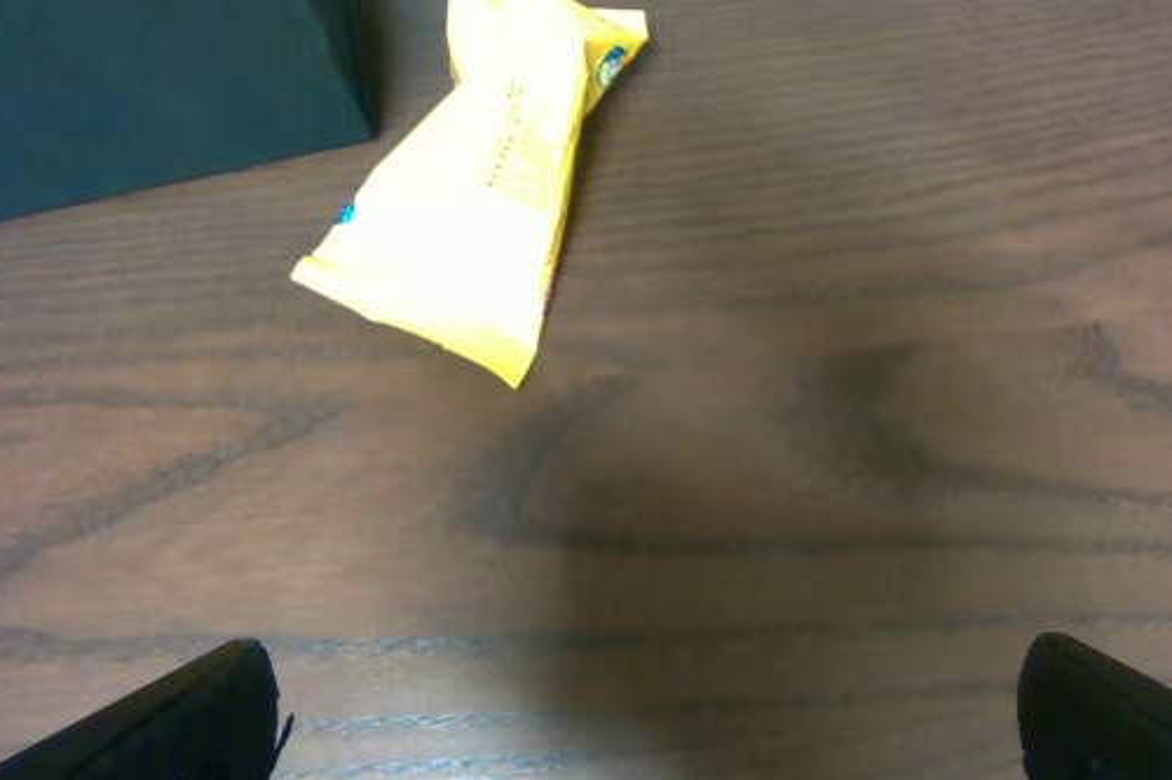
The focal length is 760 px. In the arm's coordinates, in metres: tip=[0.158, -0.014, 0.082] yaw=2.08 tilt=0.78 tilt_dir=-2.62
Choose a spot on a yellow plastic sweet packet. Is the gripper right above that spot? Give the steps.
Yellow plastic sweet packet: at (437, 256)
Where the gripper would land: (638, 699)
Error right in the image ≈ -0.055 m
Error up in the image ≈ 0.110 m
Image right, in the arm's axes = (cos(yaw), sin(yaw)) = (cos(2.08), sin(2.08)) = (-0.487, 0.873)
Image up, in the arm's axes = (-sin(yaw), cos(yaw)) = (-0.873, -0.487)
Move = error right × image right + error up × image up = -0.055 × (-0.487, 0.873) + 0.110 × (-0.873, -0.487) = (-0.069, -0.102) m
Goal = tip + move = (0.158, -0.014) + (-0.069, -0.102) = (0.089, -0.116) m
Length of the move = √((-0.069)² + (-0.102)²) = 0.123 m
Lined up (within 0.02 m)? 0.123 ≥ 0.02, so no
